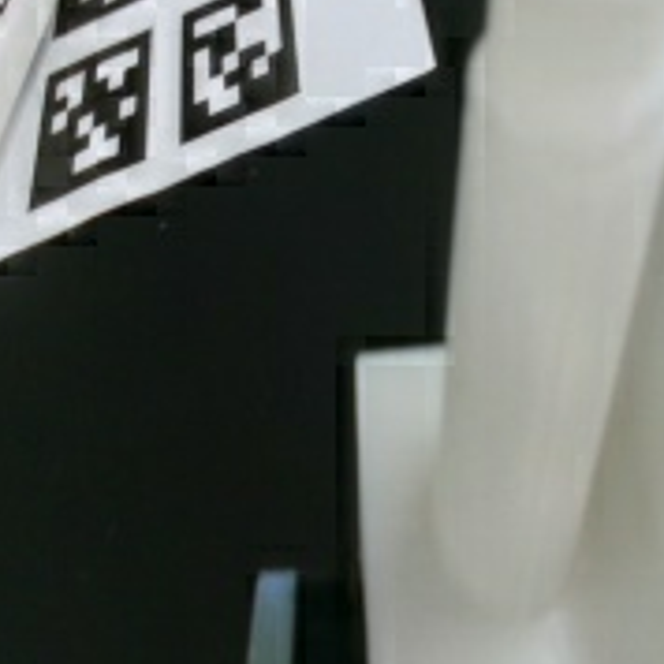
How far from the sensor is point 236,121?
225mm

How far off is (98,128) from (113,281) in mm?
51

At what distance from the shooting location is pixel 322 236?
0.645 ft

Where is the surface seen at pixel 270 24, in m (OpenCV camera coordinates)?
(-0.025, -0.072, 0.242)

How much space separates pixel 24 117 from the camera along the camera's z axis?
0.826ft

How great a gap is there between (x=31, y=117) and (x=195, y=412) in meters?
0.127

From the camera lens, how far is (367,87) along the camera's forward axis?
21.8 centimetres

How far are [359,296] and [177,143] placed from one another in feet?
0.288

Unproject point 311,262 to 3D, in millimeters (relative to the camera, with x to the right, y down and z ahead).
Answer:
(-7, -13, 194)

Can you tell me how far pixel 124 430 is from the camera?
0.185m

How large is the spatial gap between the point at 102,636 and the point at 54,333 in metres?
0.071

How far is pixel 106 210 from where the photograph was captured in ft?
0.728

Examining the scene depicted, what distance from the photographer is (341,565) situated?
0.527 feet

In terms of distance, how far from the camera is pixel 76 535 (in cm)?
17.5

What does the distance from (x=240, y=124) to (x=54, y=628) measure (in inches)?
4.54

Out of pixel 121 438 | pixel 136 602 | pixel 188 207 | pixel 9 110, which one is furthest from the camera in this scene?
pixel 9 110

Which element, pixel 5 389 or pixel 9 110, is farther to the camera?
pixel 9 110

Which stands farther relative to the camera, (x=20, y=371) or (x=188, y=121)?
(x=188, y=121)

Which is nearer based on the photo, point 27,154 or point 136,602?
point 136,602

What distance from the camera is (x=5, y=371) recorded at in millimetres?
204

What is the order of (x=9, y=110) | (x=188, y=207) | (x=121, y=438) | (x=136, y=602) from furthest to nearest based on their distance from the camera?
(x=9, y=110)
(x=188, y=207)
(x=121, y=438)
(x=136, y=602)

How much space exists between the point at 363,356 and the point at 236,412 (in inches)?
1.56

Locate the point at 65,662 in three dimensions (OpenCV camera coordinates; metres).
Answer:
(-0.072, 0.050, 0.162)
